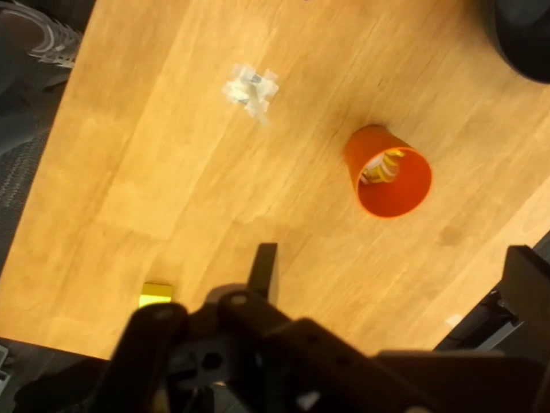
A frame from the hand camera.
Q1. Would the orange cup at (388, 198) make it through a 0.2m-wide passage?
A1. yes

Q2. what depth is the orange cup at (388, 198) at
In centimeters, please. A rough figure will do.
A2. 44cm

